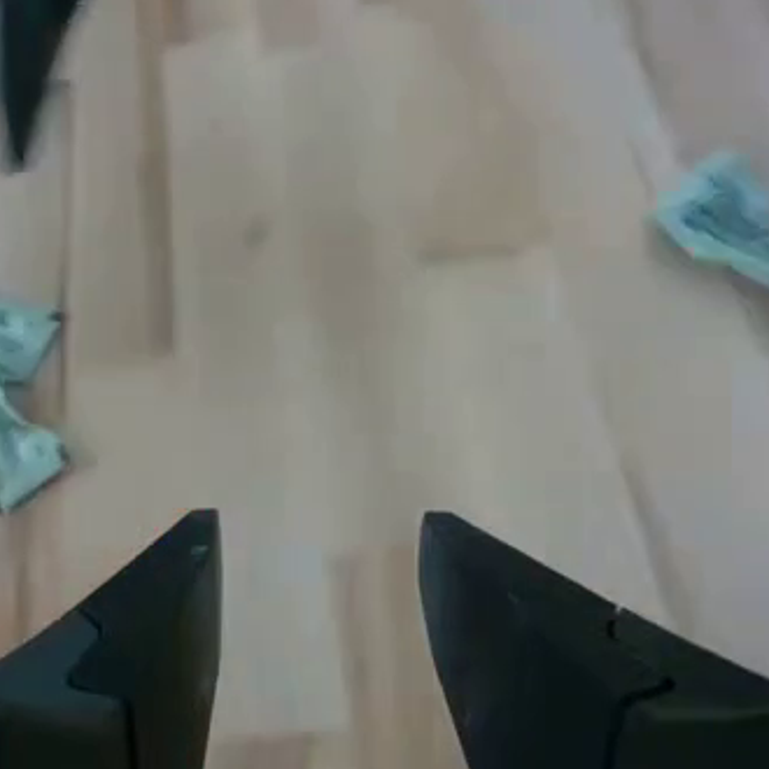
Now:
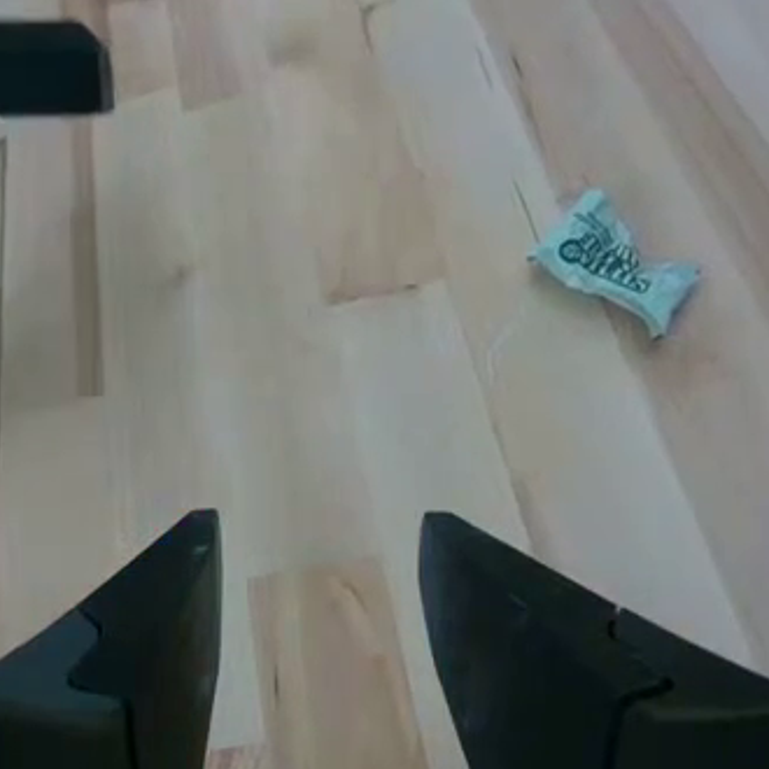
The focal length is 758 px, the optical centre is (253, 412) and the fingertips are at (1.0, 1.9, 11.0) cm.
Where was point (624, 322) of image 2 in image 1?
[755, 296]
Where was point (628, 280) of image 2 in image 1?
[760, 250]
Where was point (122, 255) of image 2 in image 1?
[195, 202]
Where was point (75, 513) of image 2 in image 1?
[147, 478]
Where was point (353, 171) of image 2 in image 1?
[448, 120]
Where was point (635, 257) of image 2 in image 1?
[768, 225]
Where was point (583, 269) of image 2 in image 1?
[710, 236]
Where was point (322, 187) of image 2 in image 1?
[414, 137]
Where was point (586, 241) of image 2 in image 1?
[713, 205]
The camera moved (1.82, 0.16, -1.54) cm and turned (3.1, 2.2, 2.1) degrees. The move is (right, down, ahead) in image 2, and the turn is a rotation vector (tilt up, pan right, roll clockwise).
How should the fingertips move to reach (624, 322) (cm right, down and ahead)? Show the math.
Same point in image 1: (755, 296)
Lens distortion: small
Without the rotation = (755, 296) rotated by (-3.1, -2.2, -2.1) degrees = (707, 323)
Disparity in x = 707 - 624 = 83 px
Pixels from centre = 707 - 253 = 454 px
Depth = (focal length * move right - pixels from centre * move ahead) / disparity = (758 * 1.82 - 454 * (-1.54)) / 83 = (1379.56 - (-699.16)) / 83 = 2078.72 / 83 = 25.0 cm
Right of the camera = (x - centre x) * depth / focal length = (624 - 253) * 25.0 / 758 = 12.2 cm
Down from the camera = (y - centre y) * depth / focal length = (322 - 412) * 25.0 / 758 = -3.0 cm
From the fingertips = (right, down, depth) - fingertips = (12.2, -3.0, 25.0) - (1.0, 1.9, 11.0) = (11.2, -4.9, 14.0) cm
Is that point where the fingertips would close? no
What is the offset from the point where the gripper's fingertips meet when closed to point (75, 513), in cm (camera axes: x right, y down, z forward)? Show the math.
Same point in image 1: (147, 478)
Lens distortion: small
Without the rotation = (147, 478) rotated by (-3.1, -2.2, -2.1) degrees = (120, 525)
Disparity in x = 120 - 75 = 45 px
Pixels from centre = 120 - 253 = -133 px
Depth = (focal length * move right - pixels from centre * move ahead) / disparity = (758 * 1.82 - (-133) * (-1.54)) / 45 = (1379.56 - 204.82) / 45 = 1174.74 / 45 = 26.1 cm
Right of the camera = (x - centre x) * depth / focal length = (75 - 253) * 26.1 / 758 = -6.1 cm
Down from the camera = (y - centre y) * depth / focal length = (513 - 412) * 26.1 / 758 = 3.5 cm
From the fingertips = (right, down, depth) - fingertips = (-6.1, 3.5, 26.1) - (1.0, 1.9, 11.0) = (-7.1, 1.6, 15.1) cm
Is that point where the fingertips would close? no
